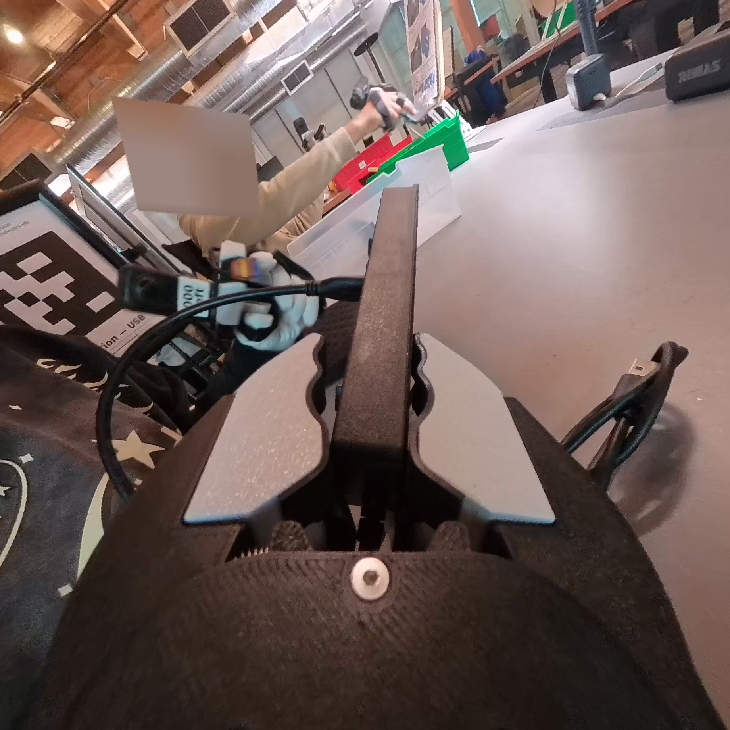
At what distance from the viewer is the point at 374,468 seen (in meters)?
0.086

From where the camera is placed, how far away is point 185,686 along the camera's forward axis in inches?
1.61

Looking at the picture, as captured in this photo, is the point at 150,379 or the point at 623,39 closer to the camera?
the point at 150,379

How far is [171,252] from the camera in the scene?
1175 millimetres

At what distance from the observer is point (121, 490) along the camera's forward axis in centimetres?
19.8

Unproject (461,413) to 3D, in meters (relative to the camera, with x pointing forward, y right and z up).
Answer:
(0.087, 0.026, -0.013)

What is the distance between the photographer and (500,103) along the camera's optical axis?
352.7 centimetres

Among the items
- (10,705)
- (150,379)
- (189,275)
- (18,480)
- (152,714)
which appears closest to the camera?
(152,714)

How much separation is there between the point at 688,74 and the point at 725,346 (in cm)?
40.3

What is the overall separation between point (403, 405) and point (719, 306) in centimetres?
19.9

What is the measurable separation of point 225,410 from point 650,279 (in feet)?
0.867

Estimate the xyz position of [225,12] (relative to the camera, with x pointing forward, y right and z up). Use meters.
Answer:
(3.306, -1.463, 3.701)

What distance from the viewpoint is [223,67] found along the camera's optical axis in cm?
475.4

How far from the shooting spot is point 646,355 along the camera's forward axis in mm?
171

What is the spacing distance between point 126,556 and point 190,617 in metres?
0.020

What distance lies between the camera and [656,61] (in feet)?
1.651

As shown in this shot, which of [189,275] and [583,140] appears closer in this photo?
[189,275]

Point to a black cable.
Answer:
(196, 312)
